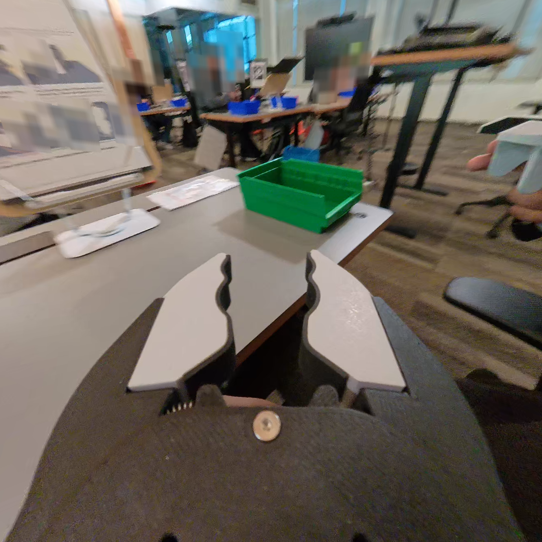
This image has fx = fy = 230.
the spot at (5, 226) distance from lens - 7.3 feet.
which farther the spot at (508, 274) vs the spot at (19, 320) - The spot at (508, 274).
depth reading for the spot at (266, 111) - 8.5 feet.
camera range to the spot at (409, 356) - 0.2 feet.
nearer the camera, the spot at (329, 314) or the spot at (496, 253) - The spot at (329, 314).
the spot at (266, 111)–the spot at (329, 314) distance - 10.2 feet.
